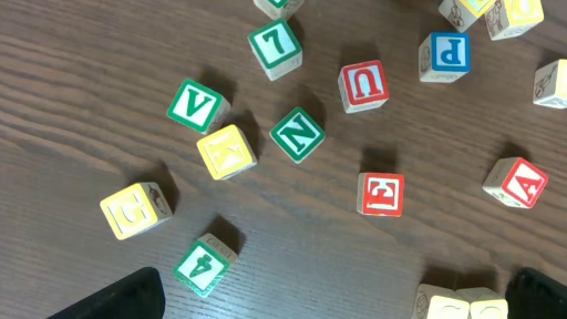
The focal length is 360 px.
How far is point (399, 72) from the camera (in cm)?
29.6
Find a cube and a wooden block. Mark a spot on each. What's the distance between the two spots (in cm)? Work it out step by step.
Cube: at (209, 259), depth: about 24.7 cm
Wooden block: at (276, 45), depth: about 25.8 cm
Offset across the image: about 15.7 cm
Depth offset = 25.8 - 24.7 = 1.1 cm
Total distance = sqrt(offset across the image^2 + depth offset^2) = sqrt(15.7^2 + 1.1^2) = 15.7 cm
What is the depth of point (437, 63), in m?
0.268
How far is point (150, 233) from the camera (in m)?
0.273
